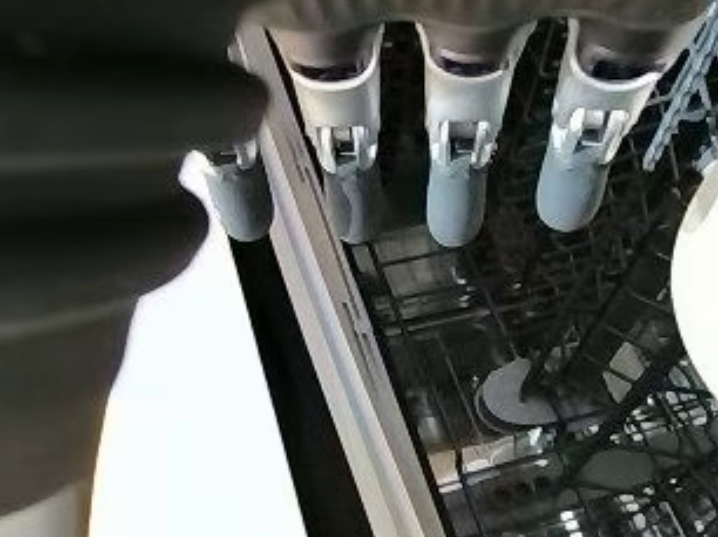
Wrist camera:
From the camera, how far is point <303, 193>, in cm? 31.6
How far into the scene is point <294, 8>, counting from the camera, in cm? 8.1
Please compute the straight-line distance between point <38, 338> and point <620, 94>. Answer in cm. 11.3
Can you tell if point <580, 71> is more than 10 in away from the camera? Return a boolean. false
